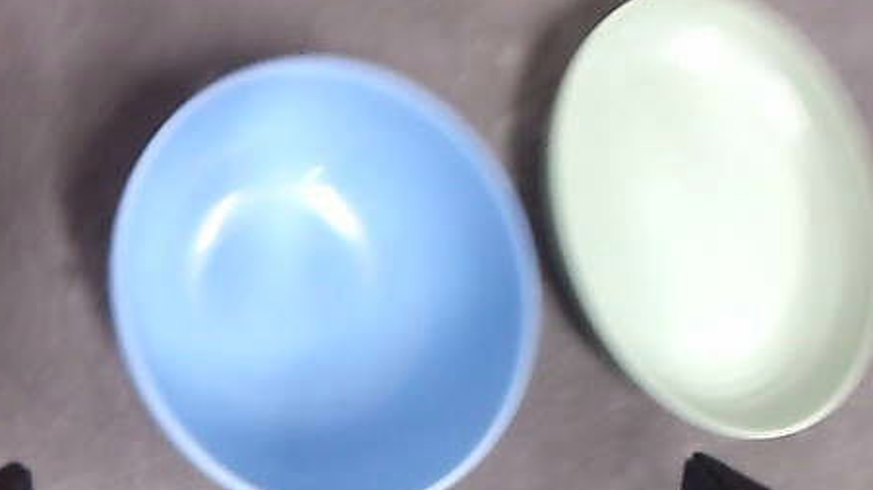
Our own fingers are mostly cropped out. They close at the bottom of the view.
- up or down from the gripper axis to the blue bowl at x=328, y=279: down
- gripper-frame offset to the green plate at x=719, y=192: 6.5 inches to the right; 1.5 inches down; 11.5 inches forward
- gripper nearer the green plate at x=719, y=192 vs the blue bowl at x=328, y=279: blue bowl
